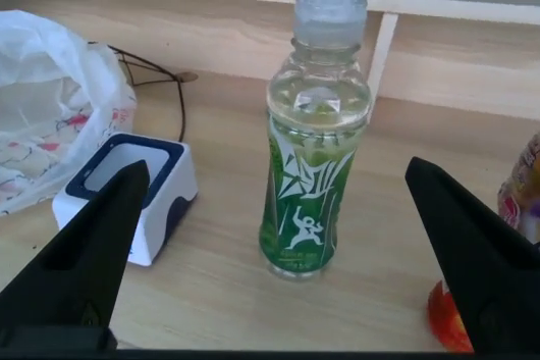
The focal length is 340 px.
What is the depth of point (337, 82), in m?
0.19
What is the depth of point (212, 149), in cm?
46.4
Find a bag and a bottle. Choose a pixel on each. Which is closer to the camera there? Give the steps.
Bag: pixel (34, 101), depth ≈ 54.0 cm
Bottle: pixel (319, 98), depth ≈ 19.0 cm
Comparison: 19.0 < 54.0
Closer: bottle
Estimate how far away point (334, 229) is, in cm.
27.5
